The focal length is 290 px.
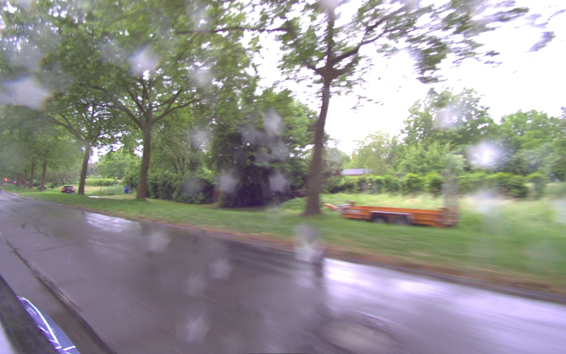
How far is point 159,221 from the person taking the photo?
33.1 ft

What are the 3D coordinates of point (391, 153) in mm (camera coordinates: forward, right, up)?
(59307, 22831, 4481)

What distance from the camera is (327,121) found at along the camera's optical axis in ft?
32.4

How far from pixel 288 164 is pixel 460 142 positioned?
38166 mm

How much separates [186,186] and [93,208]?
58.6 feet

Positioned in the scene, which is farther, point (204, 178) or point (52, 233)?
point (204, 178)

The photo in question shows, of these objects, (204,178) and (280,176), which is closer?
(280,176)

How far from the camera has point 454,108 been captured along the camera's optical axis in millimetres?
45080

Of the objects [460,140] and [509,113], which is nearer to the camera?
[460,140]

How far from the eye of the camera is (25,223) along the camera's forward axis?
10.5 meters

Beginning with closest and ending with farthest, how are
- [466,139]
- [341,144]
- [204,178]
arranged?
[341,144]
[204,178]
[466,139]

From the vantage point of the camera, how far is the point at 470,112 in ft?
156

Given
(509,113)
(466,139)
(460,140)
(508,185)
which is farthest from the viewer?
(509,113)

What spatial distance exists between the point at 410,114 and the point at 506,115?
980 inches

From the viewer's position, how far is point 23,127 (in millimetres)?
27670

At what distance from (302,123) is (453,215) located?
686 inches

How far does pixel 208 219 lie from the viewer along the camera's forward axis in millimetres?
9345

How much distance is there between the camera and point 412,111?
155 feet

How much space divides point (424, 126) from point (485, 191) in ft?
90.5

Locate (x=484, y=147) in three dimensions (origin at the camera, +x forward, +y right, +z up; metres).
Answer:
(48.08, 33.63, 4.44)

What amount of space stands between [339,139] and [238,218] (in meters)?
18.8

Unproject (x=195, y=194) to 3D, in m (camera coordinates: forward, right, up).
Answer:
(31.52, -8.87, -1.94)

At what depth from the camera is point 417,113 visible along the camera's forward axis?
158 ft
